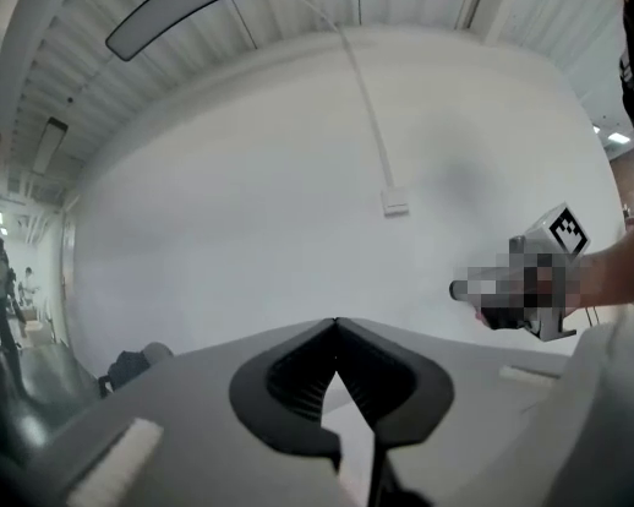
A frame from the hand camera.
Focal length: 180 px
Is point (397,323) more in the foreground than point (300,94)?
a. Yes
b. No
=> a. Yes
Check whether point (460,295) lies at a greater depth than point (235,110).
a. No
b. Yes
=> a. No
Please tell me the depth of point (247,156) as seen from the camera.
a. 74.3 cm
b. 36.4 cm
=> a. 74.3 cm
